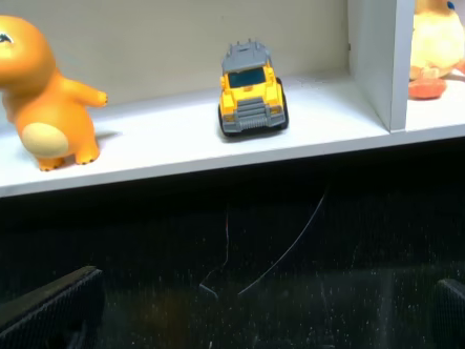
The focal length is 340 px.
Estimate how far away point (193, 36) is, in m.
0.424
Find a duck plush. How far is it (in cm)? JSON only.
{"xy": [440, 32], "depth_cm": 32.2}
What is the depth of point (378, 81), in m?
0.303
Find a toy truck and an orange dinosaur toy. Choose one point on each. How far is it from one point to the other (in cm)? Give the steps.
Toy truck: at (253, 105), depth ≈ 29.1 cm
Orange dinosaur toy: at (8, 57), depth ≈ 27.0 cm
Difference across the image ≈ 19.9 cm
Depth difference = 29.1 - 27.0 = 2.1 cm
Distance = √(difference across the image² + depth difference²) = √(19.9² + 2.1²) = 20.0 cm
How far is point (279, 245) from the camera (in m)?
0.328
